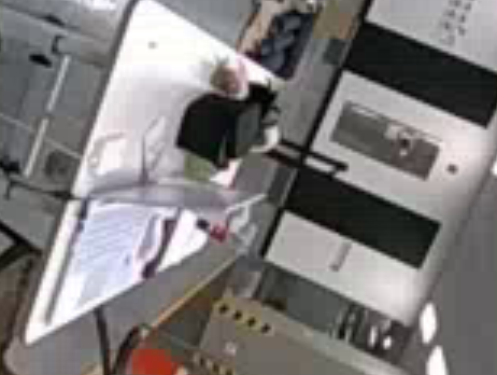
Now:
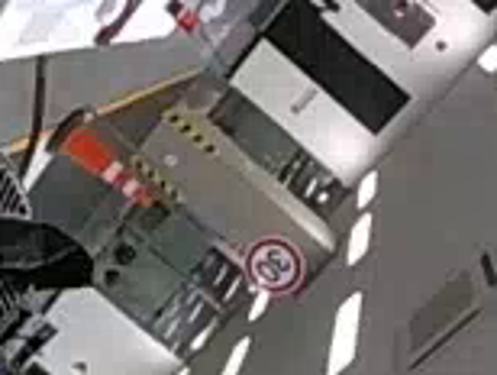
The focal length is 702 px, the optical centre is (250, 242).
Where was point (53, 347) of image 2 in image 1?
out of view
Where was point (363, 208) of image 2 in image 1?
[430, 342]
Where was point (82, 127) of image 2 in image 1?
[140, 344]
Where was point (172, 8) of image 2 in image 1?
[201, 224]
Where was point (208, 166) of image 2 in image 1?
[268, 345]
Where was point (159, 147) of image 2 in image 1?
[217, 339]
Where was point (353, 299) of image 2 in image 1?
out of view
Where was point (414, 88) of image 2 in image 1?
[441, 214]
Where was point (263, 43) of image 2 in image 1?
[286, 216]
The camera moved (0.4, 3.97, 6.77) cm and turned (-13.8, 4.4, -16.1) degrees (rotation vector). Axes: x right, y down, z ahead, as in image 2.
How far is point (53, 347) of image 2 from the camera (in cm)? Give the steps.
In image 1: out of view, so can't triangulate
Depth ≈ 965.5 cm
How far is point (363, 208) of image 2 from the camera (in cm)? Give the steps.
In image 1: (430, 342)
Lens distortion: small
Without the rotation = (430, 342) rotated by (13.8, -4.4, 16.1) degrees = (362, 211)
Disparity in y = 211 - 208 = 3 px, too small to triangulate
Depth ≈ 846.0 cm
